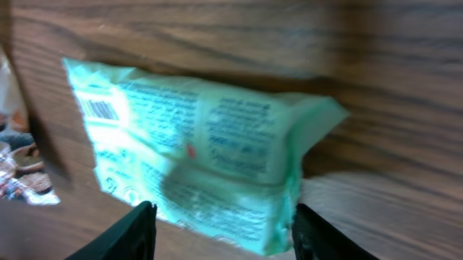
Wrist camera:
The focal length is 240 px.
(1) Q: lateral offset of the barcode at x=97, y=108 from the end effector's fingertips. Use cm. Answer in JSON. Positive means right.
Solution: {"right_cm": -6}
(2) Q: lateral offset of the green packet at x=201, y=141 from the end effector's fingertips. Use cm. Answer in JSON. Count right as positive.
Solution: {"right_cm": -1}
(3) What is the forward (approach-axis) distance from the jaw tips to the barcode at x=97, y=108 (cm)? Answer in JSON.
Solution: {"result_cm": 3}
